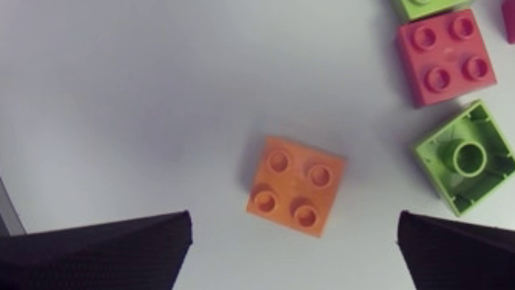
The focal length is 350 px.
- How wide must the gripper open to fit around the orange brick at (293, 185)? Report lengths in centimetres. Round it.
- approximately 3 cm
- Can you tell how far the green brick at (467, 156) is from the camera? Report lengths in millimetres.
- approximately 122 mm
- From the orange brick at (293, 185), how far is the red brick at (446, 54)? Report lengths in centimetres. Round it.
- approximately 8 cm
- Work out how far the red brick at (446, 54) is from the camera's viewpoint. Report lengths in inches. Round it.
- approximately 5 in
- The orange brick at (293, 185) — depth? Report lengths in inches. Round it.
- approximately 5 in
